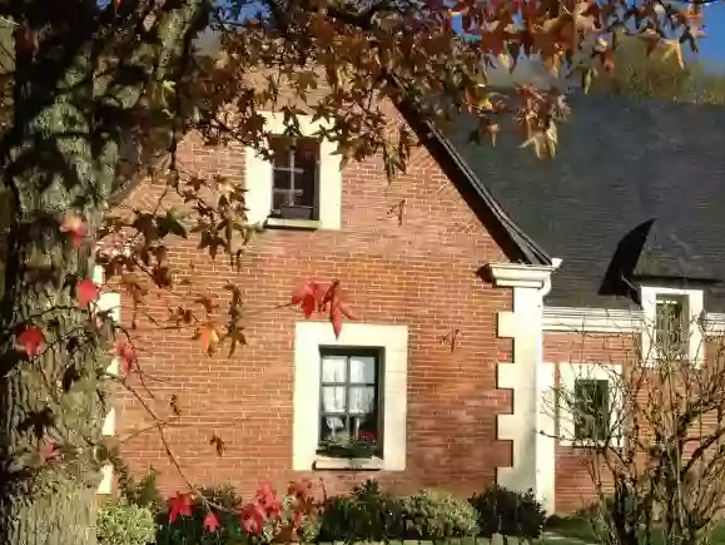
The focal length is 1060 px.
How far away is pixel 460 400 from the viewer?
13.8 metres

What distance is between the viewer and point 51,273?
3.85m

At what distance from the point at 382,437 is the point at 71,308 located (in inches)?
400

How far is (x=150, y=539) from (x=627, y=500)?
633 centimetres

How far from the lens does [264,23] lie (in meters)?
6.09

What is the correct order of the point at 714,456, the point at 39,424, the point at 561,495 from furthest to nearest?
1. the point at 561,495
2. the point at 714,456
3. the point at 39,424

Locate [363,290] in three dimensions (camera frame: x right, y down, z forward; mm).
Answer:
(24, 231, 13813)

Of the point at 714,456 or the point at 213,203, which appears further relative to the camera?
the point at 213,203

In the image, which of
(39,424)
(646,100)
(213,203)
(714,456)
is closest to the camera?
(39,424)

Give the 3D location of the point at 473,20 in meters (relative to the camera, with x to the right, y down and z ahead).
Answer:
(0.48, -1.07, 4.54)

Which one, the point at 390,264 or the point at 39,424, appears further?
the point at 390,264

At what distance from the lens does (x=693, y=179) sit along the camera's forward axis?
63.4 ft

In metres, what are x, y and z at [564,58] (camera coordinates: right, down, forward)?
(0.84, -0.89, 4.40)

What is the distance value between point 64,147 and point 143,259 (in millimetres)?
930

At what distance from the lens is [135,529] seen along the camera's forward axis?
12.0 metres

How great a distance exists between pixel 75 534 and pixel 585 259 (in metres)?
14.5

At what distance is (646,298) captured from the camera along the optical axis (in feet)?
55.2

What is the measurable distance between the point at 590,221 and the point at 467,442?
6030 mm

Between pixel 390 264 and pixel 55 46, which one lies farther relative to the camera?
pixel 390 264

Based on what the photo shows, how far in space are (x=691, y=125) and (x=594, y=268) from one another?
5030 mm

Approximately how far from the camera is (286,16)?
18.0ft

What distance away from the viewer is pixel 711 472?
7438mm

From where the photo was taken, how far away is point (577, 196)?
18661 millimetres
